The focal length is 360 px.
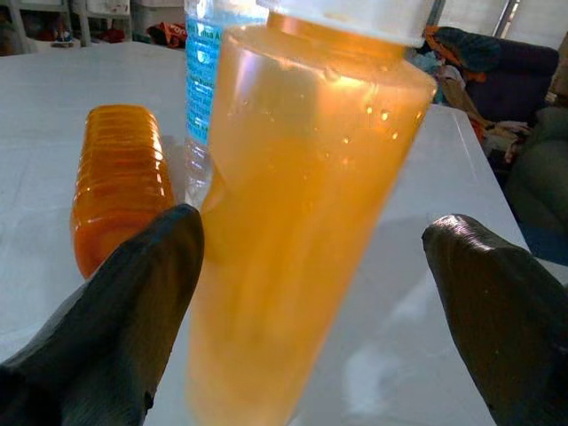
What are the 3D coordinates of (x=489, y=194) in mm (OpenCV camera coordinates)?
(231, -15, 404)

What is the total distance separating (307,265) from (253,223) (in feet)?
0.062

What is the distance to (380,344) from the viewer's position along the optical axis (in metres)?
0.196

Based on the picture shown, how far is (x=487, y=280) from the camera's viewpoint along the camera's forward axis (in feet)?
0.241

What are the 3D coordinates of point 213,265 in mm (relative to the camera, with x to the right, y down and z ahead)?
(-20, 16, 102)

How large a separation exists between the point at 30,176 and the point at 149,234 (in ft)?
0.869

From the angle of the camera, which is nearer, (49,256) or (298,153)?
(298,153)

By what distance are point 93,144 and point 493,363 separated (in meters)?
0.253

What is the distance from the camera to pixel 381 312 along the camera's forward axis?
21.5cm

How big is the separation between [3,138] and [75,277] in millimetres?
215

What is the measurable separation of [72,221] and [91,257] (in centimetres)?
2.1

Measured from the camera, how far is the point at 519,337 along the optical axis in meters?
0.064

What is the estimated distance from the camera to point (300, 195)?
0.082 meters

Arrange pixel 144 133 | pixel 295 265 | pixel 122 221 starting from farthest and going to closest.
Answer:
pixel 144 133 > pixel 122 221 > pixel 295 265

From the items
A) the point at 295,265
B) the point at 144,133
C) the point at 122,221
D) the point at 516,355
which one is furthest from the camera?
the point at 144,133

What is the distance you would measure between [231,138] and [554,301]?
0.069 m

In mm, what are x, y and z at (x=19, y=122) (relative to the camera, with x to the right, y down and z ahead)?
(-271, -88, 364)

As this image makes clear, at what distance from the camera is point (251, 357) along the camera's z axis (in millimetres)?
112

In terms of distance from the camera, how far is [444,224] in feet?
0.311

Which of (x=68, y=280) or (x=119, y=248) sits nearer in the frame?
(x=119, y=248)

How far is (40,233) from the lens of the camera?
222 millimetres

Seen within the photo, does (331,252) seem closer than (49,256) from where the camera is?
Yes

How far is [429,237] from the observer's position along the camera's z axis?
10.0 centimetres
